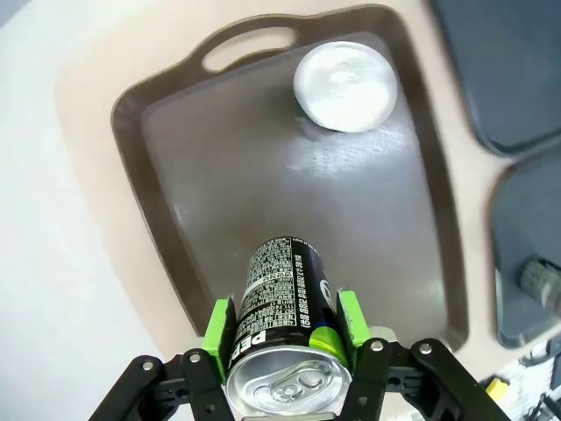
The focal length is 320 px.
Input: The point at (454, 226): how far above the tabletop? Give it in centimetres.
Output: roughly 2.4 cm
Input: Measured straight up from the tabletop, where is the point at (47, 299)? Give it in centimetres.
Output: roughly 0.0 cm
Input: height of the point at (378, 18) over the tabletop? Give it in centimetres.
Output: roughly 1.5 cm
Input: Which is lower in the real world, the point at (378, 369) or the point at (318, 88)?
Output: the point at (318, 88)
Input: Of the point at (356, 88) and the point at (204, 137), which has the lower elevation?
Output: the point at (204, 137)
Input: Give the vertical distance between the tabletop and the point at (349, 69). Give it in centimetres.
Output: roughly 11.9 cm
